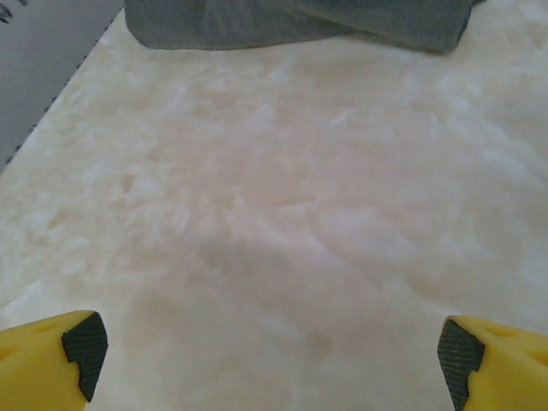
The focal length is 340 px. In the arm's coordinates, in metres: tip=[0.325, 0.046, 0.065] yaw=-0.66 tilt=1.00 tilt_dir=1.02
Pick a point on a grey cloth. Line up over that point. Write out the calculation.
Grey cloth: at (206, 25)
Where the gripper would land: (293, 357)
Error right in the picture ≈ -0.051 m
Error up in the picture ≈ 0.214 m
Picture right, in the arm's axes = (cos(yaw), sin(yaw)) = (cos(-0.66), sin(-0.66)) = (0.790, -0.613)
Picture up, in the arm's axes = (-sin(yaw), cos(yaw)) = (0.613, 0.790)
Move = error right × picture right + error up × picture up = -0.051 × (0.790, -0.613) + 0.214 × (0.613, 0.790) = (0.091, 0.200) m
Target = tip + move = (0.325, 0.046) + (0.091, 0.200) = (0.416, 0.246) m
Distance to move = √(0.091² + 0.200²) = 0.220 m
Lined up before moving (within 0.02 m)? 0.220 ≥ 0.02, so no
